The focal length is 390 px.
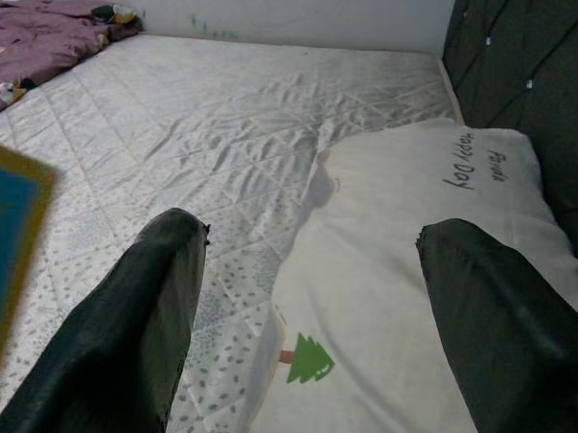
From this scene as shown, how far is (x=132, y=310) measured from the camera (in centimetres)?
6.1

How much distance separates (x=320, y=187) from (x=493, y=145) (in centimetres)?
24.1

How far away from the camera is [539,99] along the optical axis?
1.885 feet

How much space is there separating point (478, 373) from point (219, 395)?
16.03 inches

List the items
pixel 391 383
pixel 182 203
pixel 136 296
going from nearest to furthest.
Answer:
pixel 136 296 → pixel 391 383 → pixel 182 203

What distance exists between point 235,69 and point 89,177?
0.602 m

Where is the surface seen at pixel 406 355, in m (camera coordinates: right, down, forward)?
(0.087, 0.103, 0.289)

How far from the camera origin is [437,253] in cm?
9.5

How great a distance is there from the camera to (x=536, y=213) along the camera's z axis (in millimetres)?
421

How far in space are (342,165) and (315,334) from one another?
265mm

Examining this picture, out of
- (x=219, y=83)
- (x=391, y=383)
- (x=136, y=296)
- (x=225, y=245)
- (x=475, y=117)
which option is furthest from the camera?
(x=219, y=83)

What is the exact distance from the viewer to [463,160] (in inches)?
18.83

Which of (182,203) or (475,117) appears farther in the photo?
(475,117)

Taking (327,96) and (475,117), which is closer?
(475,117)

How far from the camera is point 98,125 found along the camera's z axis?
35.07 inches

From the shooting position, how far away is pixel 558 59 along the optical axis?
53.4 centimetres

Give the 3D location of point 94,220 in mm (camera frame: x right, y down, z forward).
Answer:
(-322, 7, 641)

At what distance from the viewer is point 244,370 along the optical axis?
45.5 centimetres

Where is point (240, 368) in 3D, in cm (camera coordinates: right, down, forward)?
(-5.7, 17.7, 45.7)

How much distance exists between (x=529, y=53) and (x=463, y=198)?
14.83 inches

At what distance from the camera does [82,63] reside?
46.82 inches

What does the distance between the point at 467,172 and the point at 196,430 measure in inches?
16.00

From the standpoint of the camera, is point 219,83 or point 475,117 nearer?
point 475,117
